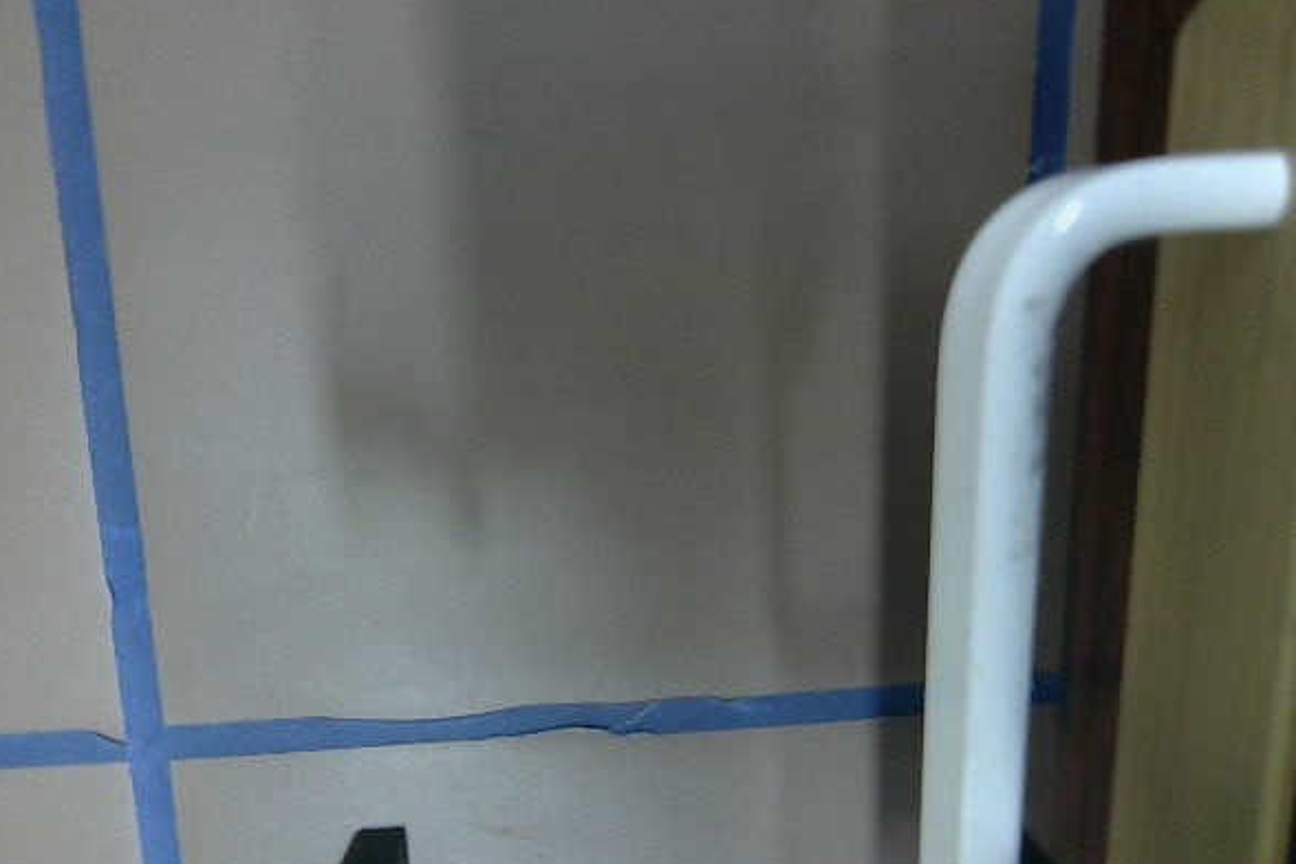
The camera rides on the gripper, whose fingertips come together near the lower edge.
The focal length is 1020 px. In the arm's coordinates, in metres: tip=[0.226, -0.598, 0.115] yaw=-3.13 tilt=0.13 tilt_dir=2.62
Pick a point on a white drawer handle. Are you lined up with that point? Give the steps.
White drawer handle: pixel (979, 620)
Going straight down, the gripper lands at: (592, 620)
Error right in the picture ≈ 0.040 m
Error up in the picture ≈ 0.041 m
Picture right, in the arm's axes = (cos(yaw), sin(yaw)) = (cos(-3.13), sin(-3.13)) = (-1.000, -0.012)
Picture up, in the arm's axes = (-sin(yaw), cos(yaw)) = (0.012, -1.000)
Move = error right · picture right + error up · picture up = 0.040 · (-1.000, -0.012) + 0.041 · (0.012, -1.000) = (-0.040, -0.041) m
New position = tip + move = (0.226, -0.598) + (-0.040, -0.041) = (0.186, -0.639) m
Distance to move = √((-0.040)² + (-0.041)²) = 0.057 m
Lined up (within 0.02 m)? 0.057 ≥ 0.02, so no
